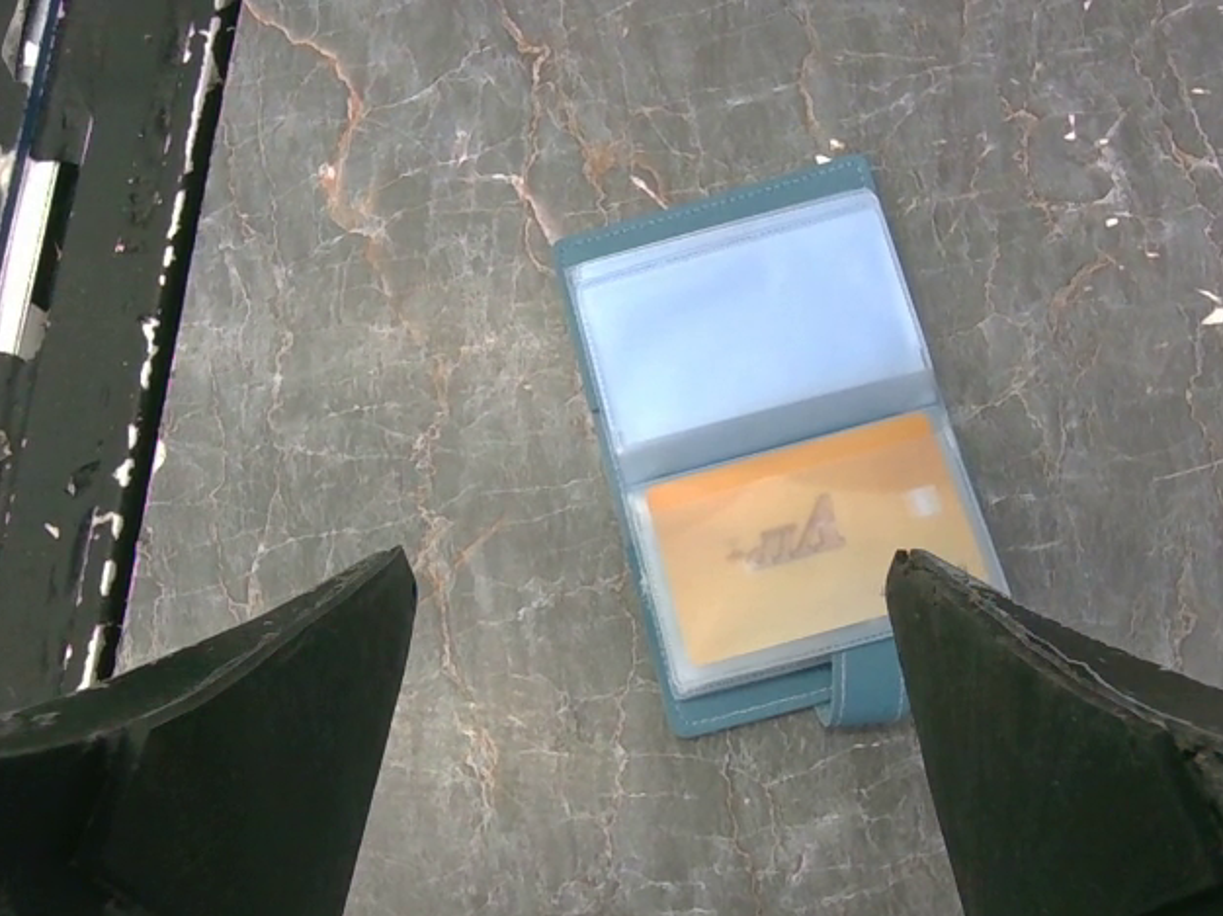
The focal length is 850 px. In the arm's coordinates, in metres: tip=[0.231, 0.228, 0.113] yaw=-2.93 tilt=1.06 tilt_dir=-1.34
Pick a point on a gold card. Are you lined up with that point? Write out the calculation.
Gold card: at (784, 526)
Where the gripper would land, going straight down: (663, 586)
Gap right in the image ≈ 0.034 m
Gap up in the image ≈ 0.017 m
Image right, in the arm's axes = (cos(yaw), sin(yaw)) = (cos(-2.93), sin(-2.93)) = (-0.978, -0.210)
Image up, in the arm's axes = (-sin(yaw), cos(yaw)) = (0.210, -0.978)
Move = gap right × image right + gap up × image up = 0.034 × (-0.978, -0.210) + 0.017 × (0.210, -0.978) = (-0.030, -0.024) m
New position = tip + move = (0.231, 0.228) + (-0.030, -0.024) = (0.201, 0.204) m
Length of the move = √((-0.030)² + (-0.024)²) = 0.038 m
Lined up (within 0.02 m)? 0.038 ≥ 0.02, so no
